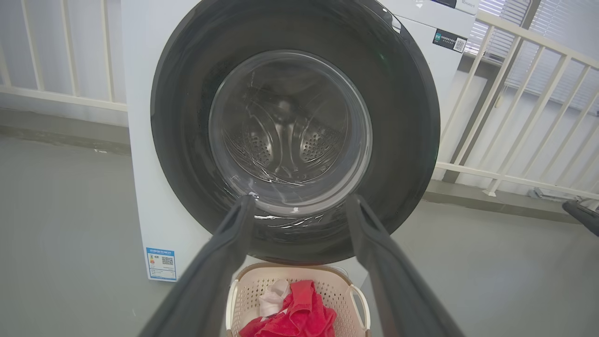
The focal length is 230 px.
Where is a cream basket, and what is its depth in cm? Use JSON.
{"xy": [333, 286], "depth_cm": 60.8}
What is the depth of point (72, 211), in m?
0.79
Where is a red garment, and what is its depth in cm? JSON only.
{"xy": [306, 321], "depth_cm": 44.8}
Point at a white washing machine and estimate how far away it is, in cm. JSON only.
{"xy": [288, 89], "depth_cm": 44.3}
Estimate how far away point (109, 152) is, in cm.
124.7
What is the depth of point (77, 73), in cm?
120.4
